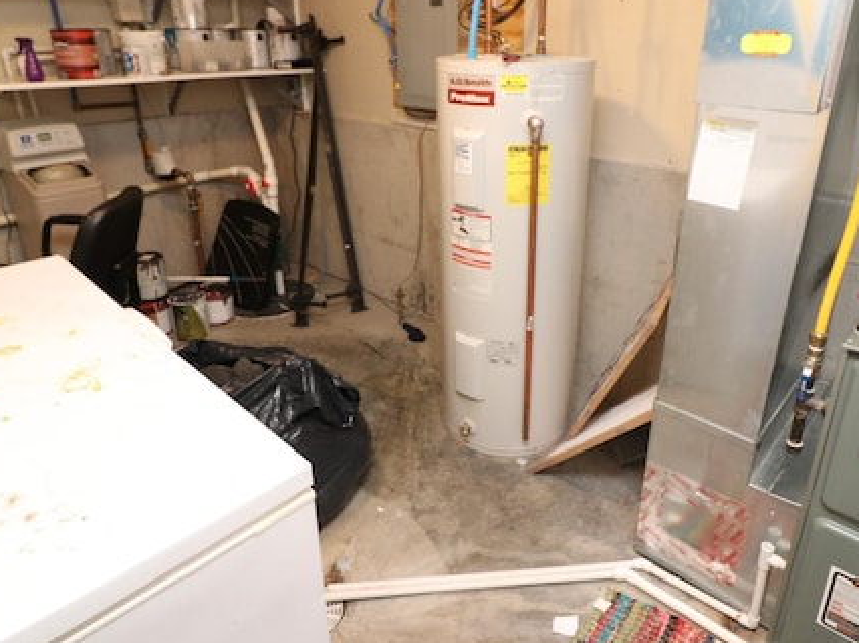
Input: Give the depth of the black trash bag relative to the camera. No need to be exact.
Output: About 2.1 metres.
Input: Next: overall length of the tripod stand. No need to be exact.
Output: About 1.4 metres.
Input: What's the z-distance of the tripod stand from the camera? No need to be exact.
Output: About 3.3 metres.
